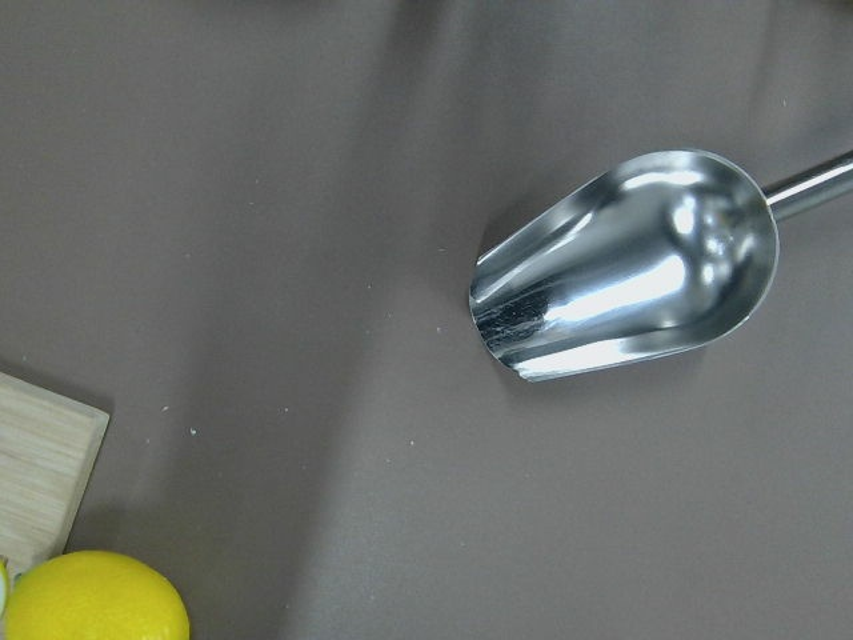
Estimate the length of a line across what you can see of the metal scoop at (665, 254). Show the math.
True size ≈ 10.1 cm
Endpoints: (646, 155), (685, 351)
Apparent size = √((685 − 646)² + (351 − 155)²) = 200 px
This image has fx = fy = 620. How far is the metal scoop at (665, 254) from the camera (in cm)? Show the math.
Distance = focal length × true size ÷ apparent size = 620 × 10.1 ÷ 200 = 31.3 cm
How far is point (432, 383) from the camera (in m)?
0.33
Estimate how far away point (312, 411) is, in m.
0.33
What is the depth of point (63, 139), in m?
0.33
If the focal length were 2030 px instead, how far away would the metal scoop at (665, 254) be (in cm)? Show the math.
Distance = focal length × true size ÷ apparent size = 2030 × 10.1 ÷ 200 = 102.5 cm
